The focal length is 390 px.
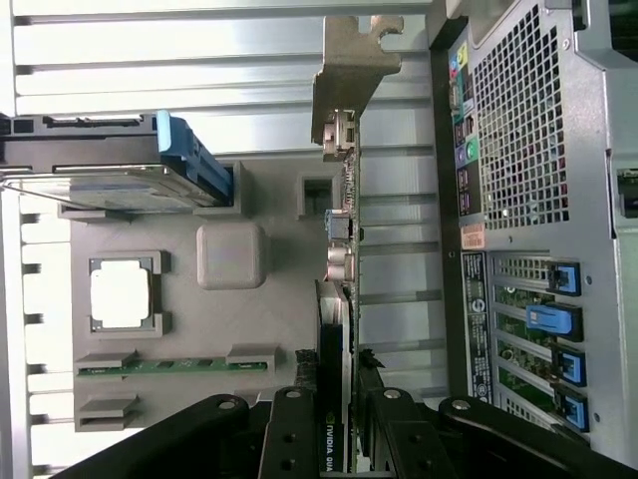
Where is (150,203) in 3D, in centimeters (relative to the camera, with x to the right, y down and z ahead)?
(-10.9, -2.6, 25.2)

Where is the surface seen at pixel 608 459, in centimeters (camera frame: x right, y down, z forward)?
(5.8, 4.3, 7.8)

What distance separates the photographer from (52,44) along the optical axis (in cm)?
31.8

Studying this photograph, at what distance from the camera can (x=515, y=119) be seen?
0.727 ft

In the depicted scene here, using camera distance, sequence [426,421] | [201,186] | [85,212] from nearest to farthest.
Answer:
[426,421] → [201,186] → [85,212]

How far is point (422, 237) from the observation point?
0.323 metres

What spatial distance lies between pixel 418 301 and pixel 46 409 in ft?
1.022

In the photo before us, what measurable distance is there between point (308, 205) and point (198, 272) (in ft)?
0.462

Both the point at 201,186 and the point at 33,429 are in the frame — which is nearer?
the point at 201,186

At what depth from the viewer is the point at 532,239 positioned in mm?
210

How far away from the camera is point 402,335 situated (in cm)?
32.1

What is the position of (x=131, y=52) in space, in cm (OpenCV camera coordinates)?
(-15.4, -15.7, 31.9)

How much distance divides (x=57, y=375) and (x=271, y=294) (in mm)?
184

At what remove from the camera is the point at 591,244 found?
167mm

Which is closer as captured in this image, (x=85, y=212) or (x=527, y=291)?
(x=527, y=291)

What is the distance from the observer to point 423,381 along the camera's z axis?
320mm

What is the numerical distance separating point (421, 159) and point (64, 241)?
0.298m

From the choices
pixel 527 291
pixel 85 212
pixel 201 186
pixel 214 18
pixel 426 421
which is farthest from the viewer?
pixel 214 18

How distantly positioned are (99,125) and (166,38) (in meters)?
0.201

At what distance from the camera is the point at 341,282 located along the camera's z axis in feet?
0.494

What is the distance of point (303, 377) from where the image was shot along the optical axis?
0.128 metres

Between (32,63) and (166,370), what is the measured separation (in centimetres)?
27.2

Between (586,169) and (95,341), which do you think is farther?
(95,341)
